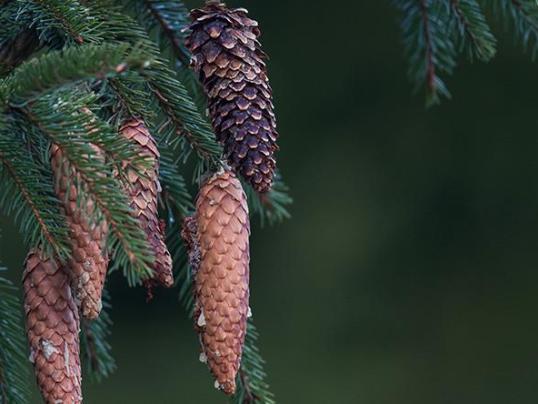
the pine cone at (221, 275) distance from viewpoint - 72.8 cm
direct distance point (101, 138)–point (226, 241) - 10.4 cm
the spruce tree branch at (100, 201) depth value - 66.0 cm
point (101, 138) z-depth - 67.7 cm
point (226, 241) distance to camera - 73.7 cm
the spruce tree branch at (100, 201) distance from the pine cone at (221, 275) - 10.0 cm
